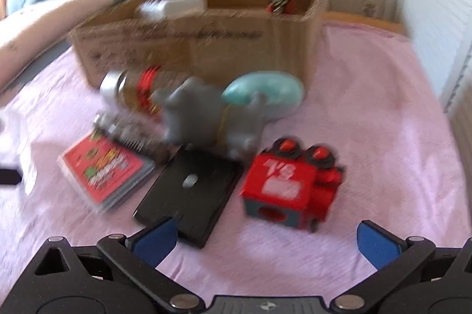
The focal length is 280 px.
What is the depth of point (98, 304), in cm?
4.9
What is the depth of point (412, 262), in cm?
7.0
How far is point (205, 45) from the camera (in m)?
0.207
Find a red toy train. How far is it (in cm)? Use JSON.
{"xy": [290, 185], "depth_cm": 14.8}
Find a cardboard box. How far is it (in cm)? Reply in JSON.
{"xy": [226, 43], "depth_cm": 20.2}
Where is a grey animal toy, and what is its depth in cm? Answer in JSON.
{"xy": [199, 119], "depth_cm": 16.7}
